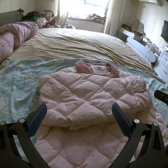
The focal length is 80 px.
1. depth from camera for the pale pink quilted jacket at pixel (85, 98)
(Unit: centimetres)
About 22.4 cm.
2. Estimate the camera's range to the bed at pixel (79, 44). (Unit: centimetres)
About 67.4 cm.
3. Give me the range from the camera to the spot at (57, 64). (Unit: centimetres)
About 41.1 cm.
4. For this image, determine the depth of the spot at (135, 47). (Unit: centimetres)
About 155.4 cm.
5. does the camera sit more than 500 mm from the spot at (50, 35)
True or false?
True.
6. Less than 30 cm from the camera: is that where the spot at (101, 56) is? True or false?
False.
